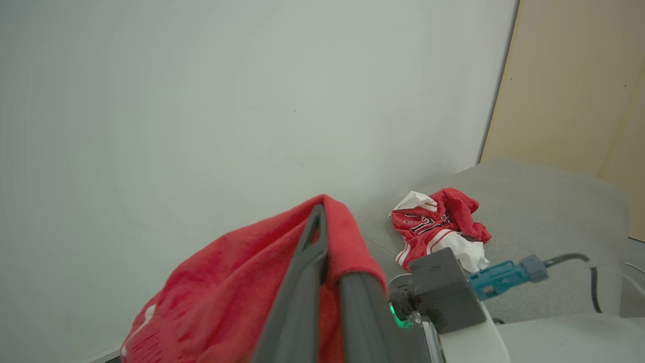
Question: Which one is more in the foreground, the red jersey at (436,226) or the grey seat at (543,201)?
Answer: The red jersey.

Question: In this picture, how far from the camera is the spot at pixel (309,131)?
Answer: 75.2 centimeters.

Question: How far is the spot at pixel (61,14) from me, looking through this camera?
Answer: 37.1 centimeters.

Question: Compute the depth of the spot at pixel (570,78) in camera coordinates.
Answer: 110.4 centimeters.

Question: Which is further off, the spot at pixel (493,113) or the spot at pixel (162,150)?
Answer: The spot at pixel (493,113).

